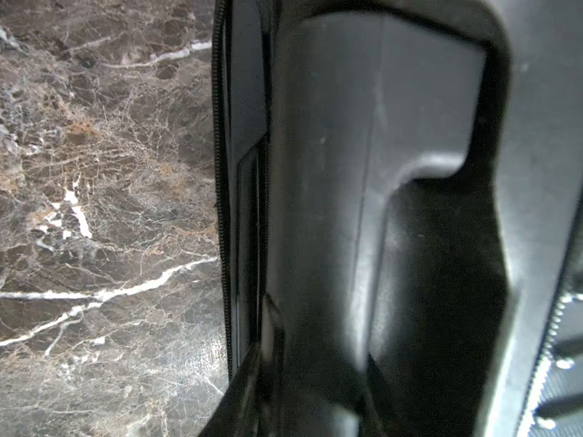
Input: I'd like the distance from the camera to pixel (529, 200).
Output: 5.8 centimeters.
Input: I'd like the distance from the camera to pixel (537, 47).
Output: 5.0 centimeters.
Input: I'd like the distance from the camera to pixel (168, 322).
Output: 24.4 centimeters.
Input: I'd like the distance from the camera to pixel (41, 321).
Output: 22.2 centimeters.
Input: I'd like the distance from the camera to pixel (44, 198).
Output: 20.8 centimeters.
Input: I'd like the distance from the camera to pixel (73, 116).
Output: 20.3 centimeters.
